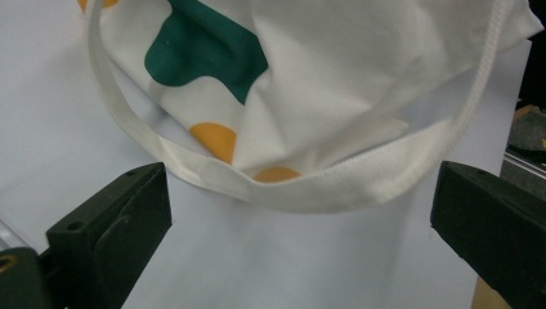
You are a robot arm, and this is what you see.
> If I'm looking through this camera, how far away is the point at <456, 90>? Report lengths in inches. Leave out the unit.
12
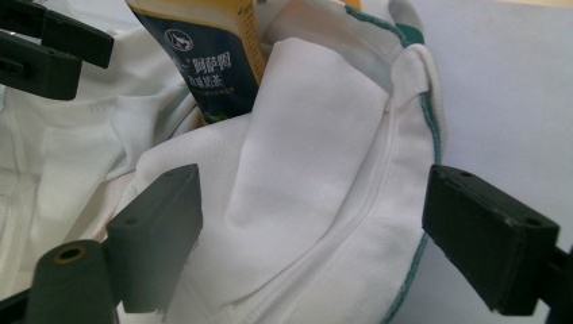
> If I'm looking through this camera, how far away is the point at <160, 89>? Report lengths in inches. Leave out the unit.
9
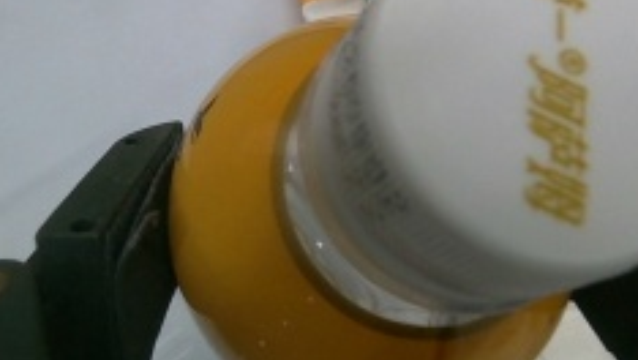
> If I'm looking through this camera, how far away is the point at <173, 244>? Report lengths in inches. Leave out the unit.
3
